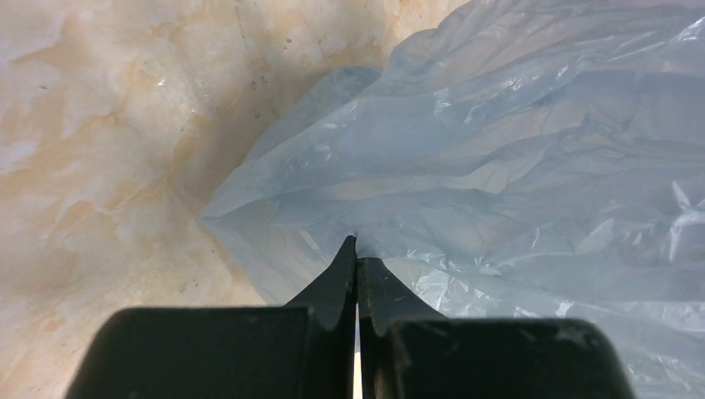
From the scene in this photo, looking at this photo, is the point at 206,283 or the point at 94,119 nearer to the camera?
the point at 94,119

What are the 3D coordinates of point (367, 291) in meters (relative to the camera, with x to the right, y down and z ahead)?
(0.002, 0.023, 0.089)

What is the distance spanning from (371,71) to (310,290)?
188mm

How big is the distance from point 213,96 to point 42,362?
0.435ft

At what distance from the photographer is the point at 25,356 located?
0.454 feet

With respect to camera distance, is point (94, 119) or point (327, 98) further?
point (327, 98)

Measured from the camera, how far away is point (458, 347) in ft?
0.101

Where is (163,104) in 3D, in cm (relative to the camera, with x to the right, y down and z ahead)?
(-8.8, -4.3, 16.0)

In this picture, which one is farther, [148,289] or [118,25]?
[148,289]

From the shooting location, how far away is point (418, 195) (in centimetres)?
18.8

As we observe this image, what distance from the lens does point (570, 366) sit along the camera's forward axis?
0.030 m

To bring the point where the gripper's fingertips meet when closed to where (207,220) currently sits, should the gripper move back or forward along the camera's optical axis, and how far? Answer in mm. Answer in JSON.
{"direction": "forward", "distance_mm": 32}

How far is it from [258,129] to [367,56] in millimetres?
98

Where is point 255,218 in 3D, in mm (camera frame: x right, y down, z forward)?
(-53, 10, 184)

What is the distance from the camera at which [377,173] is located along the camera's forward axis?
7.34 inches

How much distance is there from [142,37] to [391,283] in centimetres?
14.8

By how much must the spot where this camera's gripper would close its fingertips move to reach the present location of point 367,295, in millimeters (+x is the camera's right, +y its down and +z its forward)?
(2, 4, -63)

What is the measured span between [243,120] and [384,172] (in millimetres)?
79

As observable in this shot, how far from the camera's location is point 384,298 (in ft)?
0.274

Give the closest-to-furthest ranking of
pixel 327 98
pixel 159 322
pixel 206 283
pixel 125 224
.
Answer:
pixel 159 322 → pixel 125 224 → pixel 206 283 → pixel 327 98

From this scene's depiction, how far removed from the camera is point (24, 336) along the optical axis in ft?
0.451

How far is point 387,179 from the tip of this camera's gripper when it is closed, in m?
0.050

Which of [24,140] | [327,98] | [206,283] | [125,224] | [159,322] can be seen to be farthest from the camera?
[327,98]

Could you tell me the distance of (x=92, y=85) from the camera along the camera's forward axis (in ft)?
0.465

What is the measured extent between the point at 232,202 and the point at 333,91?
0.090 metres

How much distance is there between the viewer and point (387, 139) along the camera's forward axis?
0.615 ft

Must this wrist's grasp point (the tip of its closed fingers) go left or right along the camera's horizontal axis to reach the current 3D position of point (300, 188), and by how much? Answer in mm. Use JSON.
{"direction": "left", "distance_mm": 29}
